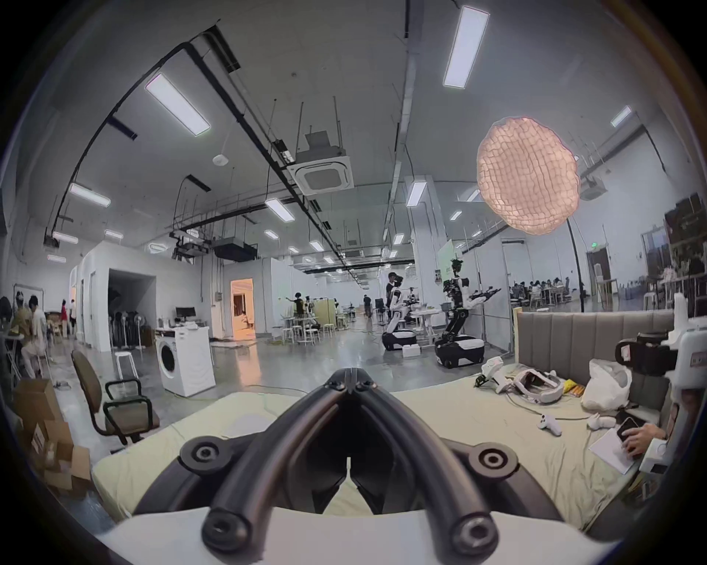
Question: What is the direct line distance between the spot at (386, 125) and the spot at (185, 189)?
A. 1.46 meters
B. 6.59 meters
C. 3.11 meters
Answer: B.

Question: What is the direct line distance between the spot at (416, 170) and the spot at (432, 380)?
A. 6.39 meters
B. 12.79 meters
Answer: A.

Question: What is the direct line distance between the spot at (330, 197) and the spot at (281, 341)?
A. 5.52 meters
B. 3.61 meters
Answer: A.

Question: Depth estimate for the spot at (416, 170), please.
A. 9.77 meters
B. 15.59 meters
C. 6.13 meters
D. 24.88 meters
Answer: C.

